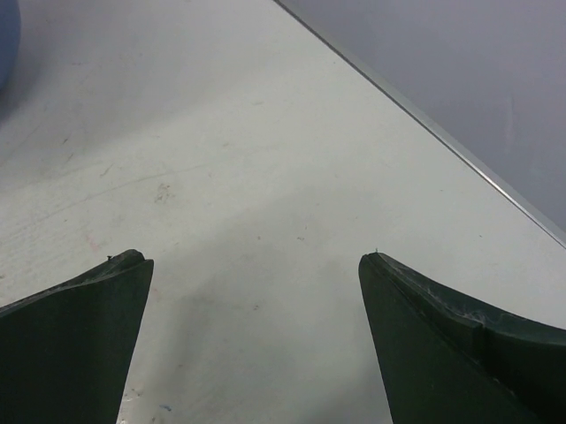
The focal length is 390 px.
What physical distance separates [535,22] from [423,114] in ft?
0.30

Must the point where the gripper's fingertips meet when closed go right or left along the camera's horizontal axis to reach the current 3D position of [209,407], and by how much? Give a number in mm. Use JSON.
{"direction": "left", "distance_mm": 23}

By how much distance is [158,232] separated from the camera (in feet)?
0.71

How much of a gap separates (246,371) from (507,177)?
248 millimetres

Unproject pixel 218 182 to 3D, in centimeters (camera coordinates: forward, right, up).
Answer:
(23.9, -4.0, 1.9)

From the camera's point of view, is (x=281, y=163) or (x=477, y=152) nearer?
(x=281, y=163)

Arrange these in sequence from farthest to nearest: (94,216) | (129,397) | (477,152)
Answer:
1. (477,152)
2. (94,216)
3. (129,397)

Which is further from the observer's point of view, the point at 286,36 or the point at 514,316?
the point at 286,36

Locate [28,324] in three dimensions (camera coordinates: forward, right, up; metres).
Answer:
(0.074, -0.051, -0.023)

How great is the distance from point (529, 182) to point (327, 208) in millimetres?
165

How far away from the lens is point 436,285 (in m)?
0.11

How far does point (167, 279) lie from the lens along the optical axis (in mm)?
202

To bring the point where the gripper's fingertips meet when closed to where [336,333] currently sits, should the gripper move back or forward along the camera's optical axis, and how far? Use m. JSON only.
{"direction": "forward", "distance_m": 0.048}

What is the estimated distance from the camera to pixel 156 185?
0.766ft

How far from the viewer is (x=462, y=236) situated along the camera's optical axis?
0.776 feet

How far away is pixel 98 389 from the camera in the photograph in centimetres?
10.0

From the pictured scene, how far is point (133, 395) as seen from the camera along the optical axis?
0.561 feet

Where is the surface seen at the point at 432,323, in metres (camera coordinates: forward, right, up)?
(0.091, 0.035, -0.026)

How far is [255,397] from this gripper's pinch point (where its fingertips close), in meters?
0.07

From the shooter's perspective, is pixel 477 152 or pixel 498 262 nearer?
pixel 498 262

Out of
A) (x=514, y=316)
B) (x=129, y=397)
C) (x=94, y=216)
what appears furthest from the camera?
(x=94, y=216)

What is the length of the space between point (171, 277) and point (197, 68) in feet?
0.57

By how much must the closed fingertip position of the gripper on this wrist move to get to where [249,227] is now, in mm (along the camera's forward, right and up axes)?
(75, -8, 9)

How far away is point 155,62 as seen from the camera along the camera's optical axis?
294 mm

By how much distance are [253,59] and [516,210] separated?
8.62 inches

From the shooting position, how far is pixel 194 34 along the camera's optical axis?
1.043 ft
